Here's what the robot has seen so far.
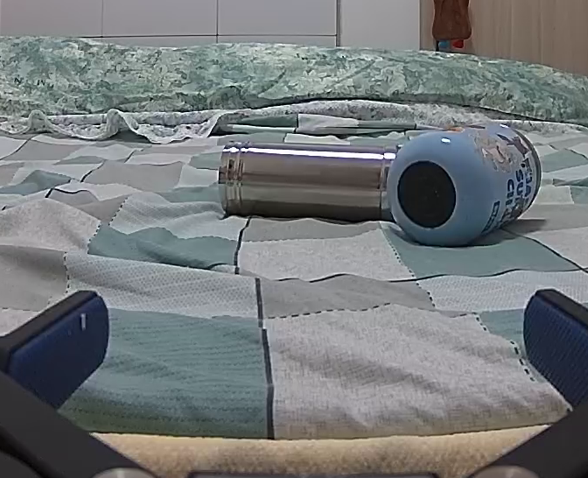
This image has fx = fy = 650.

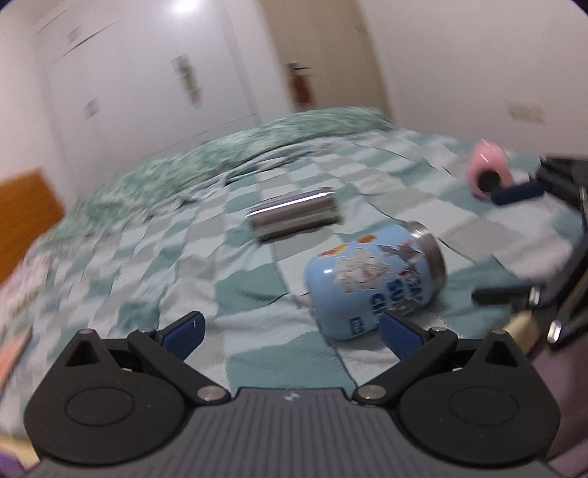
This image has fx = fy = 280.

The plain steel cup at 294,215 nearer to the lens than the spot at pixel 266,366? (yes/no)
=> No.
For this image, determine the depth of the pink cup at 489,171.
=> 0.346 m.
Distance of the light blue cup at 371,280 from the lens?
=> 0.208 m.
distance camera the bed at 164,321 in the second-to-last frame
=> 0.277 m.
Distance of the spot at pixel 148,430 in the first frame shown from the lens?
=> 0.207 m.
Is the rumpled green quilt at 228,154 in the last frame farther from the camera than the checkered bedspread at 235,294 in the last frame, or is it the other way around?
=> The rumpled green quilt.
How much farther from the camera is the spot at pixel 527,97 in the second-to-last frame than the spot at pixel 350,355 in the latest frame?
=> 0.955 m.
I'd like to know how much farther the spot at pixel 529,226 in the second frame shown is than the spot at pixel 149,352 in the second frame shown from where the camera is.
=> 0.197 m.
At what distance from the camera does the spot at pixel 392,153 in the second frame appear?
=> 0.729 m.
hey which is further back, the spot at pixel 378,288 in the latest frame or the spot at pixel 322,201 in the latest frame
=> The spot at pixel 322,201 in the latest frame.
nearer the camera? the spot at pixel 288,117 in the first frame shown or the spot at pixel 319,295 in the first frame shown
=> The spot at pixel 319,295 in the first frame shown.
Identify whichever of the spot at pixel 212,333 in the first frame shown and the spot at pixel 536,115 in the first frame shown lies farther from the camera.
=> The spot at pixel 536,115 in the first frame shown.
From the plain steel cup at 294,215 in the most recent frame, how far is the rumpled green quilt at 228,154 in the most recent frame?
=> 0.696 m.
